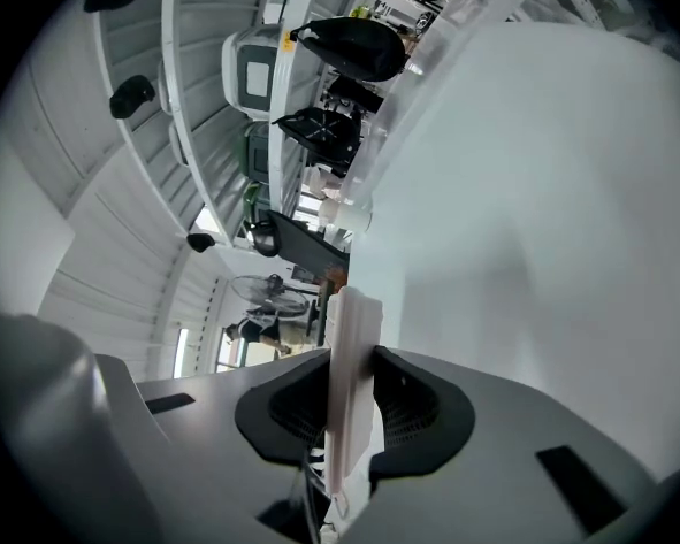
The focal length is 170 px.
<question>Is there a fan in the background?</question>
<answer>Yes, there is.</answer>
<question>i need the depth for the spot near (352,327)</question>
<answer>96 mm</answer>
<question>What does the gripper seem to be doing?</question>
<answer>It seems to be holding a pale, flat object upright between its jaws.</answer>
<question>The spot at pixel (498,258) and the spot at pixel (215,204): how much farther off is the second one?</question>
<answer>817 mm</answer>
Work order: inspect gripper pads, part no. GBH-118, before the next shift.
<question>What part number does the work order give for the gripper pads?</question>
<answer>GBH-118</answer>
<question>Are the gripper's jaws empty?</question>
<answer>No, there is a pale object between them.</answer>
